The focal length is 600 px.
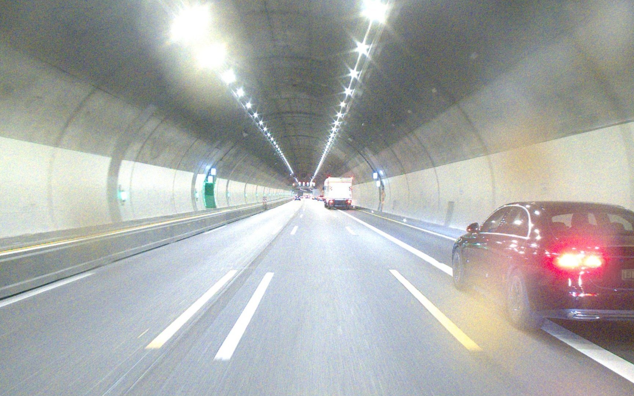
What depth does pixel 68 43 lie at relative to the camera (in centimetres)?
1847

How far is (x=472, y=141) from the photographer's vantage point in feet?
78.3

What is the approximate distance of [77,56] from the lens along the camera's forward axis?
64.5 ft

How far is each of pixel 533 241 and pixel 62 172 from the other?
68.6 ft

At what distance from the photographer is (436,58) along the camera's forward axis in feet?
67.4

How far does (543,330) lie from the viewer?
6288 millimetres

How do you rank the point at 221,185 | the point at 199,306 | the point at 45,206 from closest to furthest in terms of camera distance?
the point at 199,306
the point at 45,206
the point at 221,185

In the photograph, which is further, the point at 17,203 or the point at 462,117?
the point at 462,117

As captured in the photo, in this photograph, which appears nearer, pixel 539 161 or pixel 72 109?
pixel 539 161

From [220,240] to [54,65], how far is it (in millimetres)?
7420

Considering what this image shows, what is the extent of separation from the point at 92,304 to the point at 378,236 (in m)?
16.3

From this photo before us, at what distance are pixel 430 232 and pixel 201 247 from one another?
42.1ft

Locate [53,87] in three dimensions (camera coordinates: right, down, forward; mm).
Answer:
(-8739, -3510, 19918)

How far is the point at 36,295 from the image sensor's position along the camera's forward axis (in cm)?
869

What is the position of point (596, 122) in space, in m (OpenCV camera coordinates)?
(6.54, -1.68, 13.78)

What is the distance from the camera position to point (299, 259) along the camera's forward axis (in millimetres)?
13940

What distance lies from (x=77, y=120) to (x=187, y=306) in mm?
17616

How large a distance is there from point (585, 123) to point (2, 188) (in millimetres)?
17216

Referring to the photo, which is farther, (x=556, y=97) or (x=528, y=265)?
(x=556, y=97)

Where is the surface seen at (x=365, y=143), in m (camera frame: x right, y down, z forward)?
(4.15, -4.45, 50.79)

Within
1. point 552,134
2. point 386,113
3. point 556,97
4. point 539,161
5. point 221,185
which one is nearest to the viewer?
point 556,97

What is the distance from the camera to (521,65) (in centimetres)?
1570

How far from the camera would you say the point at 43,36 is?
1719 centimetres
